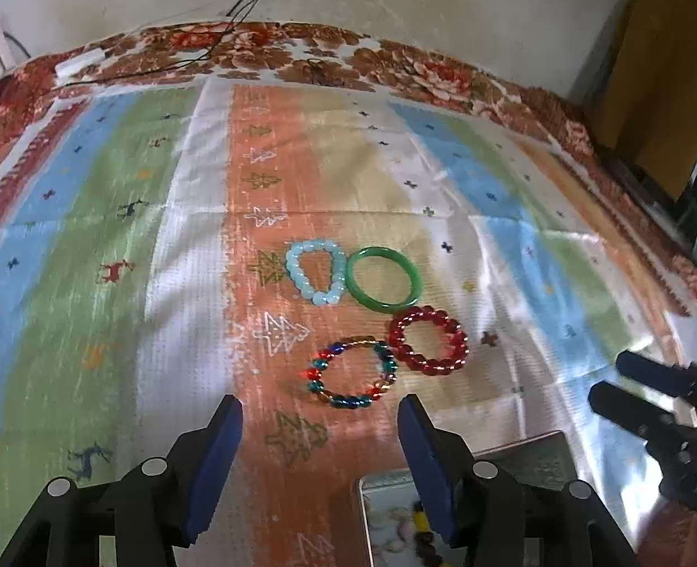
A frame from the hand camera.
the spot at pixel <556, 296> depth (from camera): 37cm
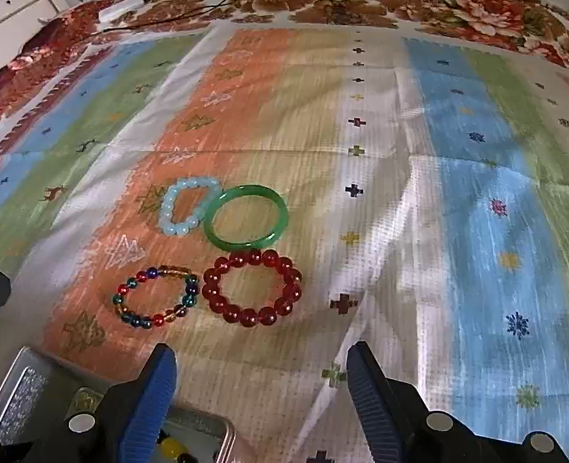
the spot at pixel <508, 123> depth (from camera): 39cm
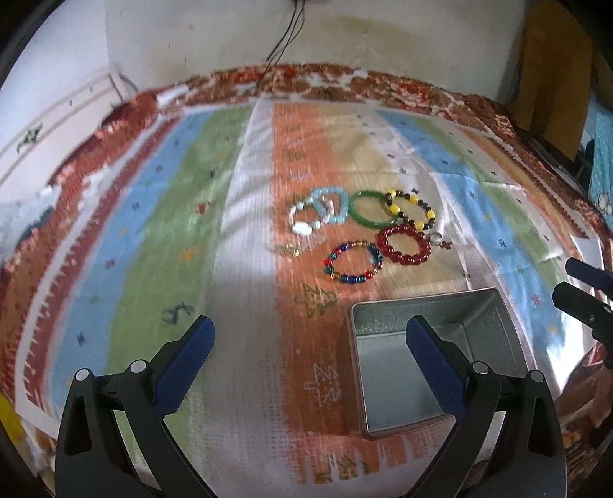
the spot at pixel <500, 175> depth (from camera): 46cm
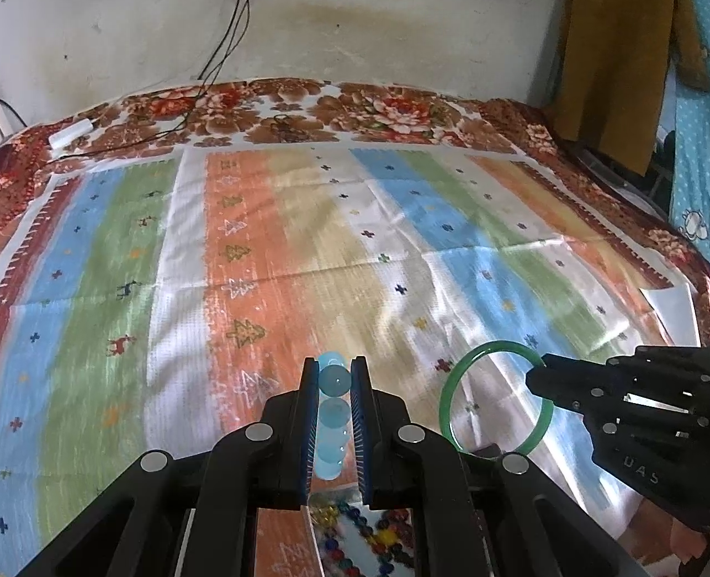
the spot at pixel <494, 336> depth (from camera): 38cm
